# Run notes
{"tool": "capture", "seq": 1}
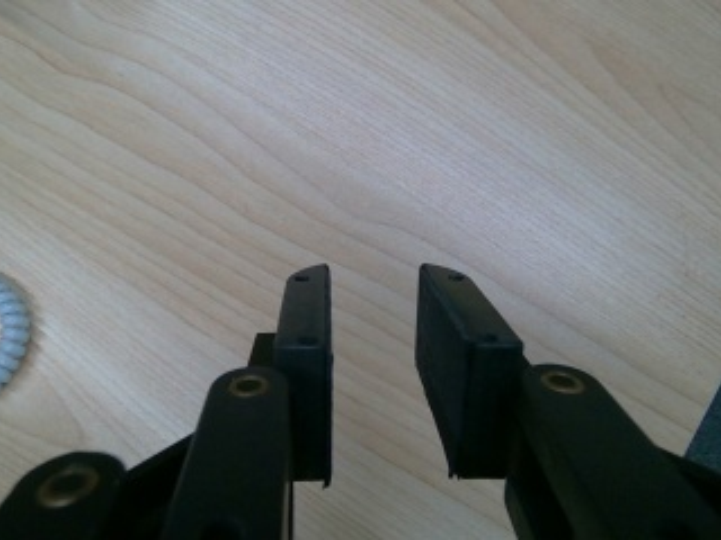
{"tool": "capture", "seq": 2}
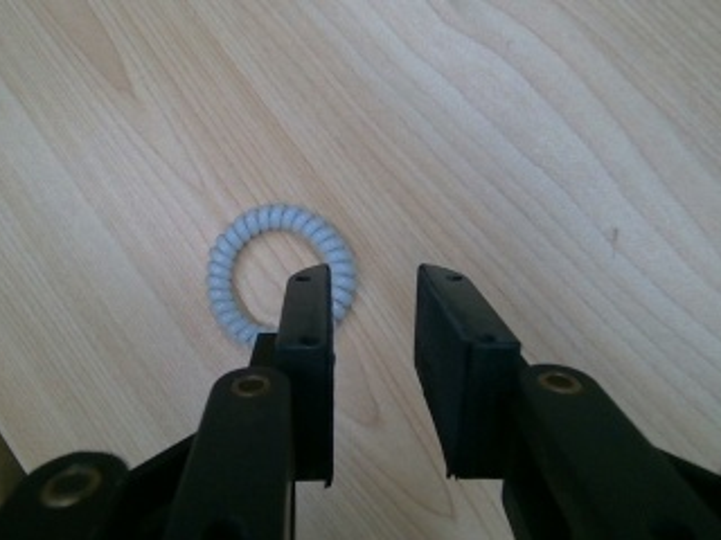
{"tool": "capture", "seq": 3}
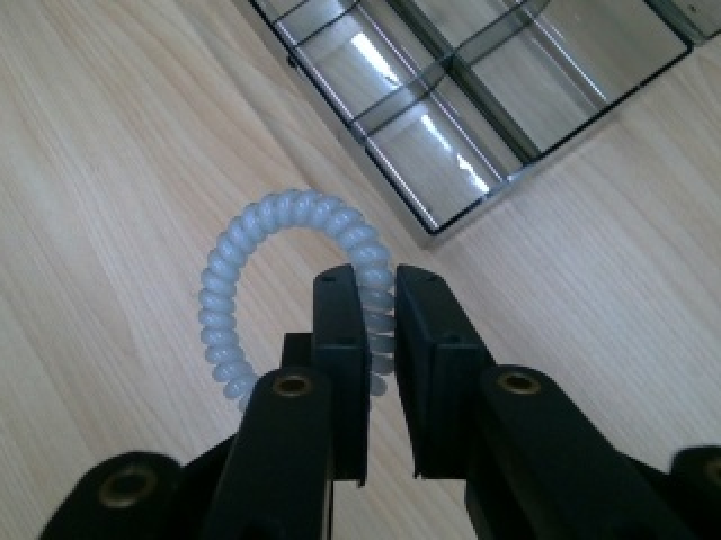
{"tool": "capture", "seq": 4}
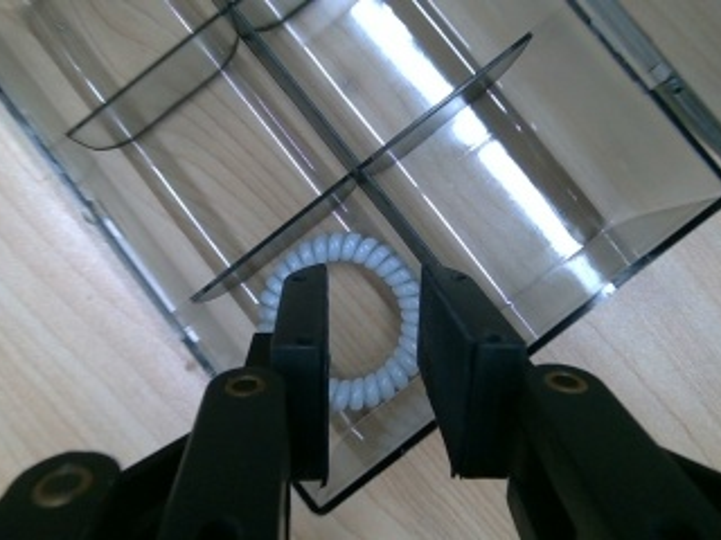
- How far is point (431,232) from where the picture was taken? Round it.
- 16cm
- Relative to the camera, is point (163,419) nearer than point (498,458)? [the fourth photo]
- no
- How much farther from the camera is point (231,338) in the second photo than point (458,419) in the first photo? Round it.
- 10cm
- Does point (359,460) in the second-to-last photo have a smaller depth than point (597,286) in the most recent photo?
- yes
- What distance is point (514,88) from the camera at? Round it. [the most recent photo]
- 16cm
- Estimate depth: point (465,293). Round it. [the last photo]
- 9cm
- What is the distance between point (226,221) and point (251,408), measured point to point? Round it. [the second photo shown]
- 12cm
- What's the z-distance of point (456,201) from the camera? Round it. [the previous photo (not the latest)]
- 23cm
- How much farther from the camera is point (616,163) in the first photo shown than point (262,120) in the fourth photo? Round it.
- 4cm
